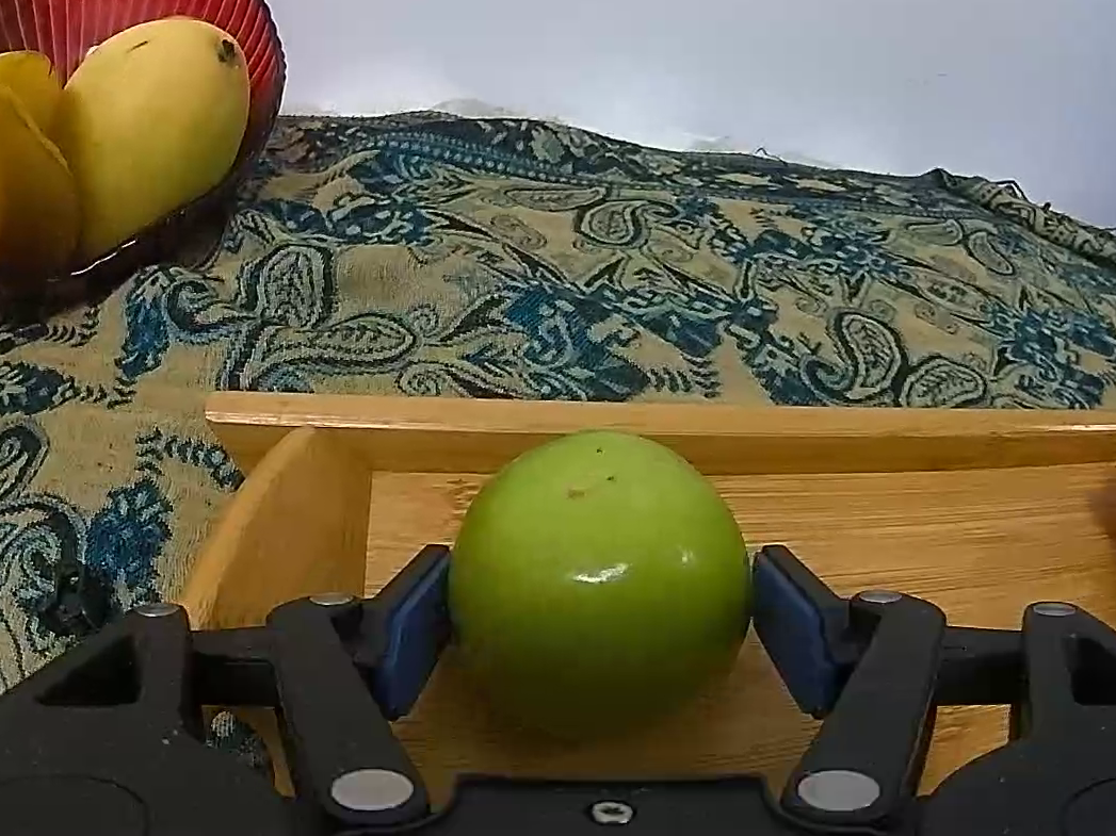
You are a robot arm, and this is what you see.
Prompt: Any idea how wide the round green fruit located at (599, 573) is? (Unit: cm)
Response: Close to 5.2 centimeters.

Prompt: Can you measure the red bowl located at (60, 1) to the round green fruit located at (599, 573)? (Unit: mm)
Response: Straight line: 410 millimeters.

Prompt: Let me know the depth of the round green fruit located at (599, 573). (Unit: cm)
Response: That's 12.1 centimeters.

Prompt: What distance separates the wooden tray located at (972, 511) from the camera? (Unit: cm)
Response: I'd say 22.3 centimeters.

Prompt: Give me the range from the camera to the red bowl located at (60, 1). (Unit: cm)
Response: 31.1 centimeters or so.

